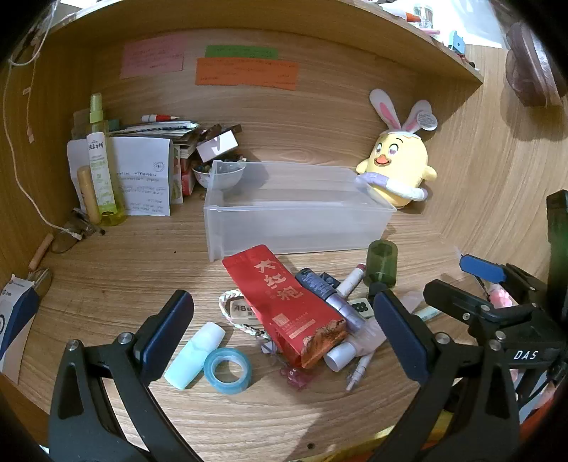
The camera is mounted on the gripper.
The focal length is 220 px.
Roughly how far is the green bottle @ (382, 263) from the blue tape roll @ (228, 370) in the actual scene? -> That's roughly 202 mm.
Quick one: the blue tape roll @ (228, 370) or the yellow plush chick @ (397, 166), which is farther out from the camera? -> It would be the yellow plush chick.
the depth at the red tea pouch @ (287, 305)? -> The red tea pouch @ (287, 305) sits about 184 mm away.
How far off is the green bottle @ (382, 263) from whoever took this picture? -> 238 mm.
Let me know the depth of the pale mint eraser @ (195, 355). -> It's about 150 mm away.
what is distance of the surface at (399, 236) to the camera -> It's about 369 mm away.
